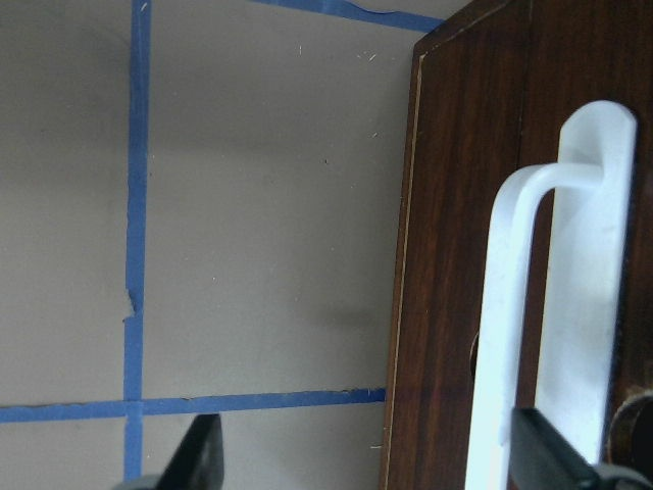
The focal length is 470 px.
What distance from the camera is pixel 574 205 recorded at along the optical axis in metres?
0.155

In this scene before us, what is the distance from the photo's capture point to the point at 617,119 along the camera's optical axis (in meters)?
0.142

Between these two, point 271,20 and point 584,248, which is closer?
point 584,248

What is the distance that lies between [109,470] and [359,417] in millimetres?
157

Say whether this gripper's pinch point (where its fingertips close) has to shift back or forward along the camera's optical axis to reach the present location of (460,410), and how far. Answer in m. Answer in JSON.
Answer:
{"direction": "forward", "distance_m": 0.075}

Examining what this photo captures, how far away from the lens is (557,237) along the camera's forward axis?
163mm

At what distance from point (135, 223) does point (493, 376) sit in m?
0.209

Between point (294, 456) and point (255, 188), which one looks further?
point (294, 456)

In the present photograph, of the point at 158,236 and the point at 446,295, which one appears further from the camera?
the point at 158,236

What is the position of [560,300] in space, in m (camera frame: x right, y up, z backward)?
(0.077, -0.020, -0.160)

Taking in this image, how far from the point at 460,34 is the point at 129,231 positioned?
21.1 centimetres

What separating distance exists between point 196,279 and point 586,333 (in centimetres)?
20.8

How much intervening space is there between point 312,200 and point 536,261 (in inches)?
5.89

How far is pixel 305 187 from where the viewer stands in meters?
0.293

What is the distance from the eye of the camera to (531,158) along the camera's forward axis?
18.9 centimetres

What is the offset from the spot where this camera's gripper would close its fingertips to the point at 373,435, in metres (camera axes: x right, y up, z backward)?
(0.018, -0.072, -0.163)

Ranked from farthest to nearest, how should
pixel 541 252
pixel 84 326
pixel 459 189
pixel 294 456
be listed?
pixel 294 456, pixel 84 326, pixel 459 189, pixel 541 252

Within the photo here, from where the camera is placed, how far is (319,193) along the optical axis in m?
0.296

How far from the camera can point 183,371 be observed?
28.4 centimetres

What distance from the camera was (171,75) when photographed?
0.873ft

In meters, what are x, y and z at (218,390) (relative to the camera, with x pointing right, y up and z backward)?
(-0.070, -0.092, -0.291)

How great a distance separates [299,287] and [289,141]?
0.298ft

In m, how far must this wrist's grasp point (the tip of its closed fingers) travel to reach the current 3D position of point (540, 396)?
0.062

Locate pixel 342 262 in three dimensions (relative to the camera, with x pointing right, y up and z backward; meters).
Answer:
(0.006, -0.013, -0.304)

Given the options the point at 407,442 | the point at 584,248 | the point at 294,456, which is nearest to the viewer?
the point at 584,248

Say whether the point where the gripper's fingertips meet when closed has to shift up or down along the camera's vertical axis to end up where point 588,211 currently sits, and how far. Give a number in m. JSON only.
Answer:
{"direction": "up", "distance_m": 0.070}

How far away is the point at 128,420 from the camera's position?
278mm
